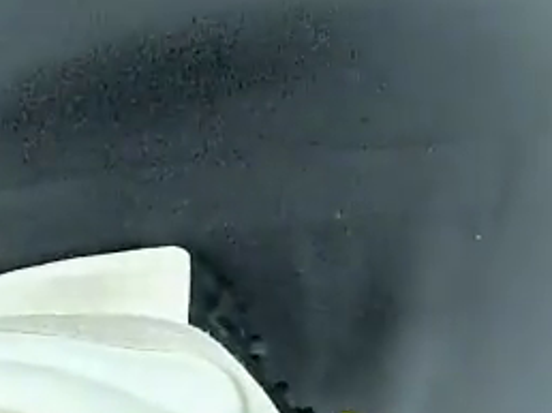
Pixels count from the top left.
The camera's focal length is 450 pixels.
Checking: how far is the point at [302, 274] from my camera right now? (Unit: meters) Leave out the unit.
0.141
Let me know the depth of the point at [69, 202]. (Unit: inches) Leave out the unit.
5.1
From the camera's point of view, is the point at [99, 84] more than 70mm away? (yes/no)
yes
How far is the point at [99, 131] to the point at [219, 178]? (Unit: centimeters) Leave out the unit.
4.1
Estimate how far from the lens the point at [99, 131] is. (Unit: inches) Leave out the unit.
5.2
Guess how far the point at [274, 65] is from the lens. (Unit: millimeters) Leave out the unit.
140
